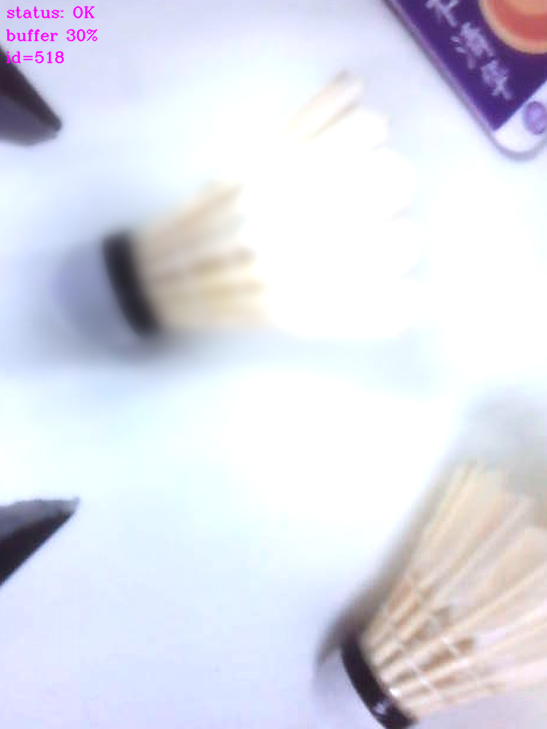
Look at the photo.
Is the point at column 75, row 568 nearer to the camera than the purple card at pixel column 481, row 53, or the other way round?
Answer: point at column 75, row 568
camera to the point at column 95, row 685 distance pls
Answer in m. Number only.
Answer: 0.147
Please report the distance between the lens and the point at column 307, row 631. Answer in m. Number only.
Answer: 0.162
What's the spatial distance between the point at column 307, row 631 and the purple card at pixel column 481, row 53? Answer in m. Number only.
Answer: 0.188
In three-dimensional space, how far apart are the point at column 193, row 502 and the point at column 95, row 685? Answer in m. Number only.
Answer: 0.055
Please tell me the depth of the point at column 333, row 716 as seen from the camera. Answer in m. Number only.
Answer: 0.164
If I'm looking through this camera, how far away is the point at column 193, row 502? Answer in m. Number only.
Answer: 0.154
